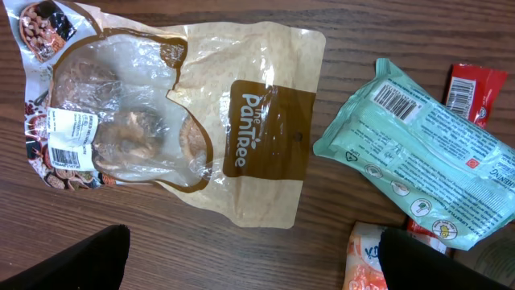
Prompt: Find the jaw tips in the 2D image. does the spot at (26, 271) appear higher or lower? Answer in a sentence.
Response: In the 2D image, the spot at (26, 271) appears lower than the jaw tips.

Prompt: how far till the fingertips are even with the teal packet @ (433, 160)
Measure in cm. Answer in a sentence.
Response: The teal packet @ (433, 160) lies ahead of the gripper tips, along the gripper axis, by 7.6cm.

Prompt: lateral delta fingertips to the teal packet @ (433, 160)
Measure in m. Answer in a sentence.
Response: The lateral shift required before the jaws line up with the teal packet @ (433, 160) is 0.114m to the right.

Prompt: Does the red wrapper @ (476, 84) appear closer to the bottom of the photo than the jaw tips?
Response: No.

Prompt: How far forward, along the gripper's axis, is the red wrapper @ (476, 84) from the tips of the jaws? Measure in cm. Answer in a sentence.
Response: The fingertips would draw level with the red wrapper @ (476, 84) after a forward move of 10.8cm.

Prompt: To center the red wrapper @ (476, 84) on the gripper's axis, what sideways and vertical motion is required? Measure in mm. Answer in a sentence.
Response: Aligning the claw with the red wrapper @ (476, 84) in the gripper frame takes 152mm to the right and 35mm up.

